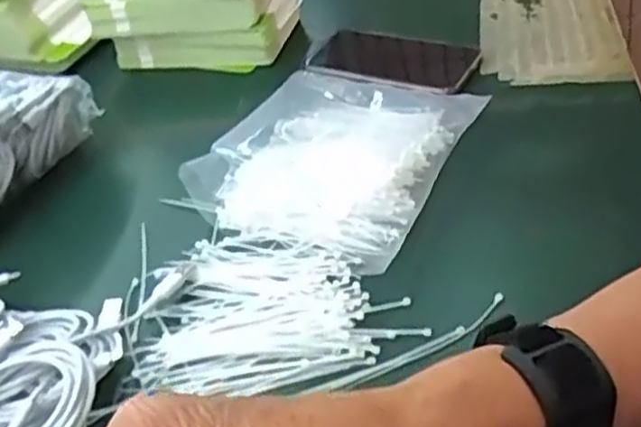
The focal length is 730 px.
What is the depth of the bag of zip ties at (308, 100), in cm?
58.4
